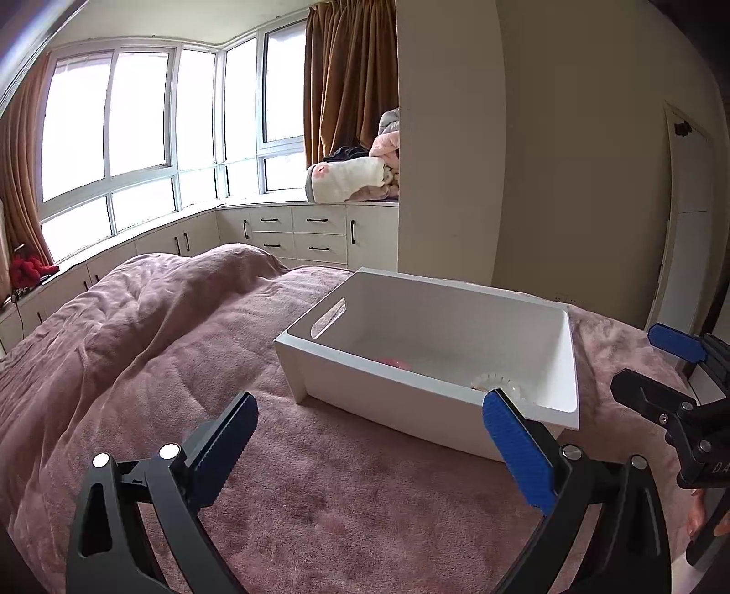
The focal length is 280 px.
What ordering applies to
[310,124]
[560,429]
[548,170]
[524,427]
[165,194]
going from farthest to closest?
1. [165,194]
2. [310,124]
3. [548,170]
4. [560,429]
5. [524,427]

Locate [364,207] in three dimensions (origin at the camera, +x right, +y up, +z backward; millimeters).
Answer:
(-15, 560, -1387)

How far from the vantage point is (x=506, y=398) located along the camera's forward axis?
0.322ft

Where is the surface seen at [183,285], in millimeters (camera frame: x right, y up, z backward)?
(-375, 61, -480)

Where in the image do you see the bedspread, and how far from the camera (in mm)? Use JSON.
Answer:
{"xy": [160, 366], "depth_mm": 329}

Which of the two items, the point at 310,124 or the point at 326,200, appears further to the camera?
the point at 310,124

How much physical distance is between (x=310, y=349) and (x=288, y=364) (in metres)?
0.054

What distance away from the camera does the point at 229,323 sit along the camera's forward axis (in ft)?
1.403

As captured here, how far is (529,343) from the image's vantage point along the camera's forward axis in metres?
0.315

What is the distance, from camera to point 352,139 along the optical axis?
1.657 metres

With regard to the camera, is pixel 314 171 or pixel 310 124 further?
pixel 310 124

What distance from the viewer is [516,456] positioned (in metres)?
0.078

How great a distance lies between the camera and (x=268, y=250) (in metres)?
1.759

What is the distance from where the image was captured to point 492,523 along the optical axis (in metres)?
0.177

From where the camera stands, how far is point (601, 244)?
0.823m

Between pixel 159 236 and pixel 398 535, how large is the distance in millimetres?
1923

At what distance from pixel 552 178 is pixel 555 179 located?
0.49 inches

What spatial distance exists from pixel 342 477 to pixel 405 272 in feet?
3.169

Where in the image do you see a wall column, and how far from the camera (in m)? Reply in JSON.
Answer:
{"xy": [447, 183], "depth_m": 0.893}
